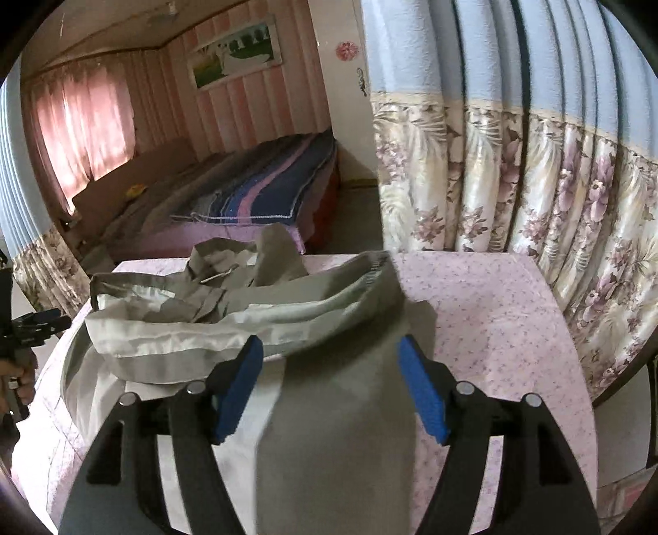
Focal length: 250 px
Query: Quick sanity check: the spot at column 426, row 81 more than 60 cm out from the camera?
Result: No.
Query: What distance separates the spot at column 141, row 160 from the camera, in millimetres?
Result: Estimated at 2199 mm.
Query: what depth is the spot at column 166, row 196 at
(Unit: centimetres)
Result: I'd say 183.1 cm.
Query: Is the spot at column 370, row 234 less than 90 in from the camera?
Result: Yes.
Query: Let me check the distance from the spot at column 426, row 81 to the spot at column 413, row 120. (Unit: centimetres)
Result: 5.6 cm
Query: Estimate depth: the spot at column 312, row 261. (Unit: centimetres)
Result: Around 41.4 cm.
